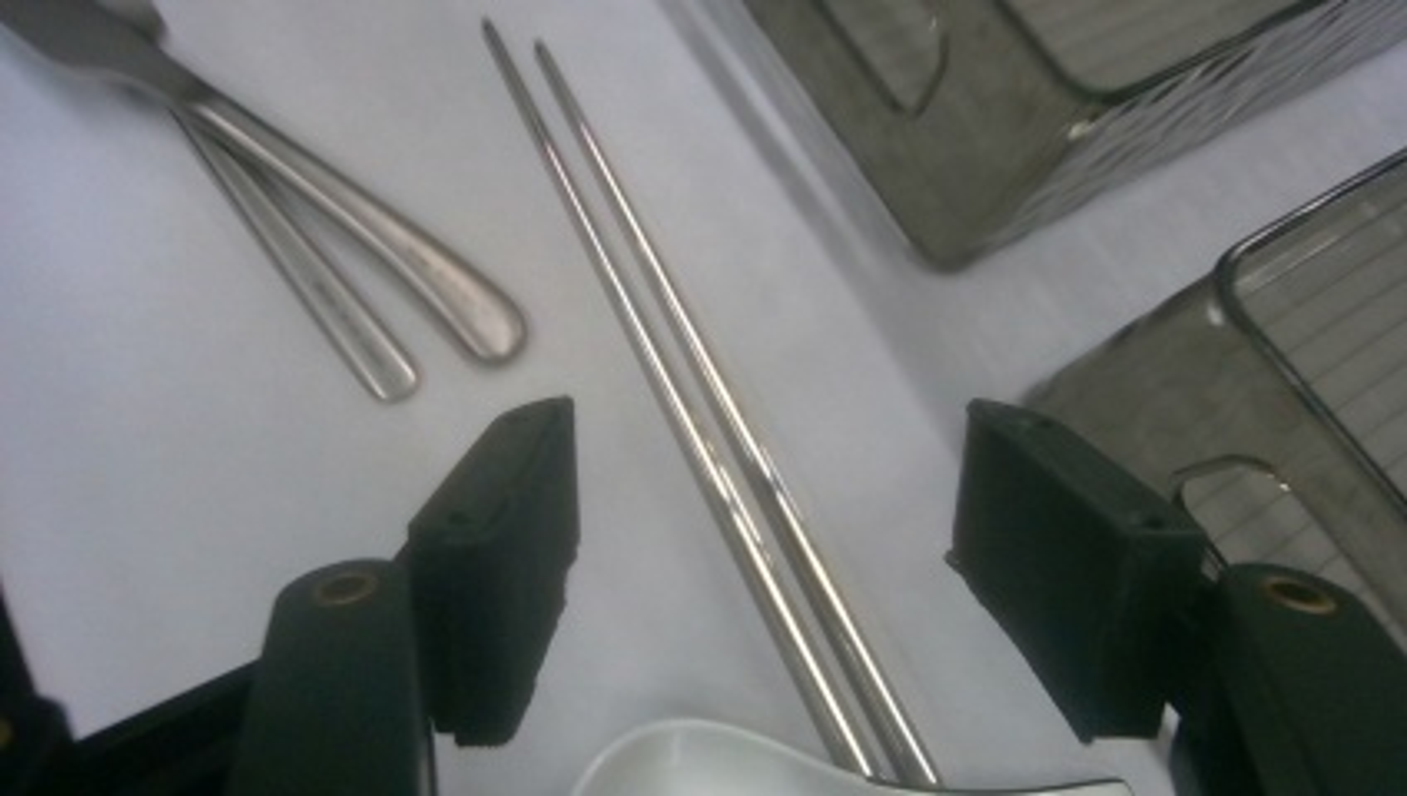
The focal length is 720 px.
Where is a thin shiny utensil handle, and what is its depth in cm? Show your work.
Pixel: (482, 316)
Opposite edges: (210, 92), (516, 347)
Span in the image = √((516 − 210)² + (347 − 92)²) = 398 px
True span ≈ 10.9 cm
Distance = focal length × true span / span in the image = 720 × 10.9 / 398 = 19.7 cm
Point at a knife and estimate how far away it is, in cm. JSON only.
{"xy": [104, 51], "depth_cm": 19.2}
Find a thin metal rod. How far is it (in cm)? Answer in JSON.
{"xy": [837, 731], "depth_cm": 17.3}
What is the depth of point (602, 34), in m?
0.227
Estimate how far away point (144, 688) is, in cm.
16.0
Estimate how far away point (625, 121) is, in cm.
21.8
